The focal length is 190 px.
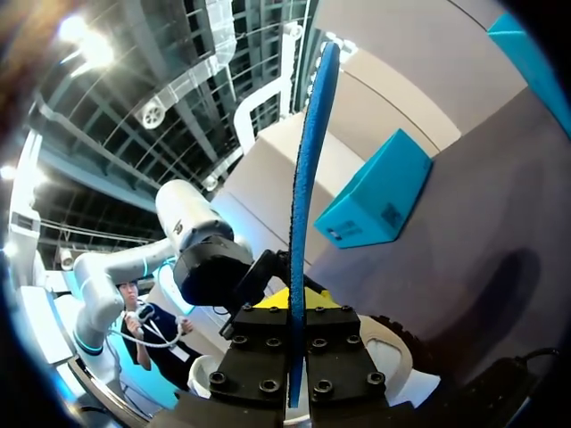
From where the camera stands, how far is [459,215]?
0.212 m

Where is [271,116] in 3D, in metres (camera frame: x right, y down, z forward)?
(-0.910, -3.574, 5.779)

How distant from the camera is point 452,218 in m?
0.225

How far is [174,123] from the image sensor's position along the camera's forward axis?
12.349ft

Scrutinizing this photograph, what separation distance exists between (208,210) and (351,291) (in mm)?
318

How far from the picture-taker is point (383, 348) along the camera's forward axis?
95mm

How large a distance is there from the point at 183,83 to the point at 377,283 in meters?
3.974

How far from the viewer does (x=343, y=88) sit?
71.21 inches

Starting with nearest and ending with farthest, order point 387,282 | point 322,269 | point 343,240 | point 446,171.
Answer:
point 387,282 < point 446,171 < point 343,240 < point 322,269

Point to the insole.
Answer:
(308, 178)

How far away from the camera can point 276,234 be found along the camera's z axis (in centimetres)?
196.5

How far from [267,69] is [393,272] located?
594.0cm

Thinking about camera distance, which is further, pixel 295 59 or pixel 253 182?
pixel 295 59

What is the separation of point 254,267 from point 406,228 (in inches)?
12.60

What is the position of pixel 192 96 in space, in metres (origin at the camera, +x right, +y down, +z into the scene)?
(-2.561, -2.977, 3.300)

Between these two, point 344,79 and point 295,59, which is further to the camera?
point 295,59

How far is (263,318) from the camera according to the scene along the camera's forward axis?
2.63 inches

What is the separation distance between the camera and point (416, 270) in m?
0.234
